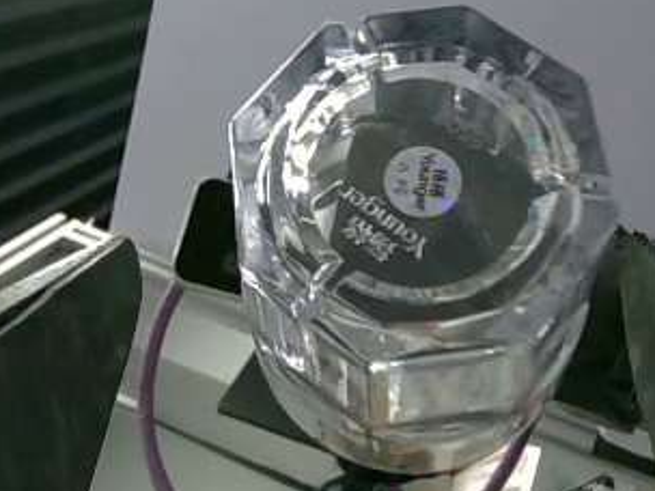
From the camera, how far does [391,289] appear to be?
0.460 ft

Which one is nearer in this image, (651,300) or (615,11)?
(651,300)

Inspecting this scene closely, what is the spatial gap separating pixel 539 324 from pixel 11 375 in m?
0.079

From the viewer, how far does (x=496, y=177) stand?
0.468 feet

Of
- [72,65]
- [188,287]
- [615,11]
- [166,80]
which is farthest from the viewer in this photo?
[72,65]

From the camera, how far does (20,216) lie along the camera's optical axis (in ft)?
11.008

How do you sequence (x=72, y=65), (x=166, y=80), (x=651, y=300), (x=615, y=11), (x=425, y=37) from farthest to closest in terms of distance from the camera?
(x=72, y=65), (x=166, y=80), (x=615, y=11), (x=425, y=37), (x=651, y=300)

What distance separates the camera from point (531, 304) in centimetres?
13.9

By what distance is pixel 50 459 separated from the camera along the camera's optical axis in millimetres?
122

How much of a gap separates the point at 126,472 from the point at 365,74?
3.780 m

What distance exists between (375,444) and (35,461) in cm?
6.2

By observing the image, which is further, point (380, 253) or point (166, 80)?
point (166, 80)

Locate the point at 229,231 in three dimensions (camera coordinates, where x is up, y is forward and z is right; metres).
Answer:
(0.006, 0.323, -0.036)

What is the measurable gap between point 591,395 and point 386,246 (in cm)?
25.1

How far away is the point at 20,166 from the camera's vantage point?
3208 millimetres

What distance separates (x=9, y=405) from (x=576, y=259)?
0.088 m

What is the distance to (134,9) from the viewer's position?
330.9 cm

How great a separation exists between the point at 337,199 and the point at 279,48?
64.0cm

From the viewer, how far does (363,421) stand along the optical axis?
0.153 metres

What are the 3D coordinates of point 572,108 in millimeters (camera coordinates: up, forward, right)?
(25, 150, 45)

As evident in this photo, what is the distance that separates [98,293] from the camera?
0.137 metres

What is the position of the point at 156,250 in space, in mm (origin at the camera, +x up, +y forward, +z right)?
(-4, 899, -175)

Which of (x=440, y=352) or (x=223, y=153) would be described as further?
(x=223, y=153)
